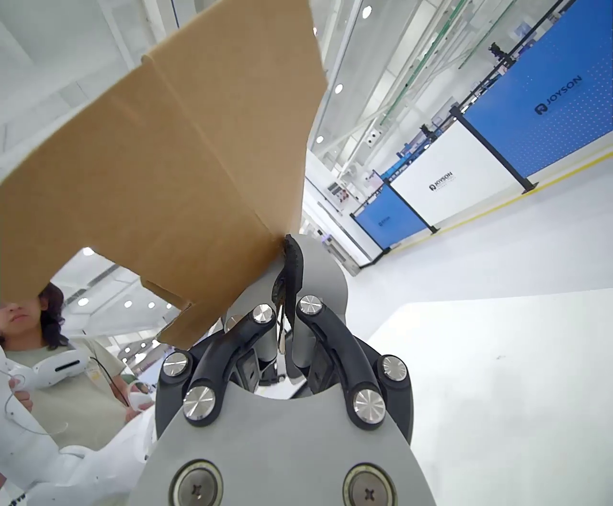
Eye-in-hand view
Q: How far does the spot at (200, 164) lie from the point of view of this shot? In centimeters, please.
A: 7.3
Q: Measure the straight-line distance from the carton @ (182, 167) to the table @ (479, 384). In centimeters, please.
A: 42.9
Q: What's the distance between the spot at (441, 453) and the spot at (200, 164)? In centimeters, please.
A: 39.9
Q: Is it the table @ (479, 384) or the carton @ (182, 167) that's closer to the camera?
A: carton
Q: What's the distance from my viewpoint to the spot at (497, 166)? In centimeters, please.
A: 225.4
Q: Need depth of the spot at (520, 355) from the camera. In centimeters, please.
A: 28.0
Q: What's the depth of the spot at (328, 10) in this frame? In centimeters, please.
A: 276.6
